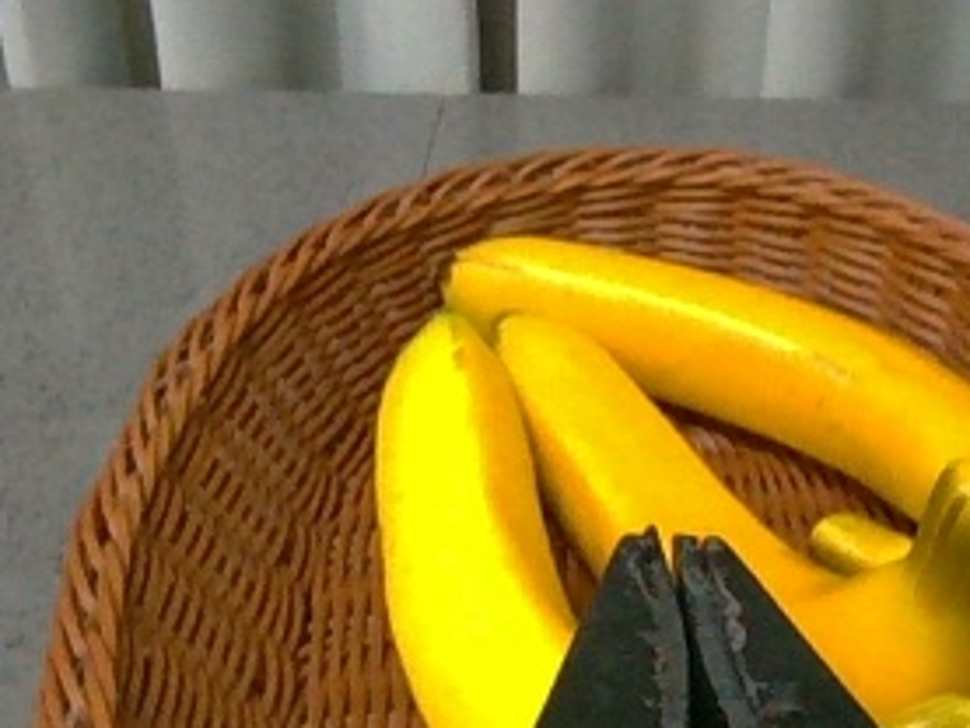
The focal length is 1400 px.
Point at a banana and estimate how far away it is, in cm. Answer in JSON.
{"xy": [737, 351], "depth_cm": 39.8}
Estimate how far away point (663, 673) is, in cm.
8.1
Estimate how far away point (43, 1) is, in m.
0.657
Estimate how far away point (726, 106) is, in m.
0.654
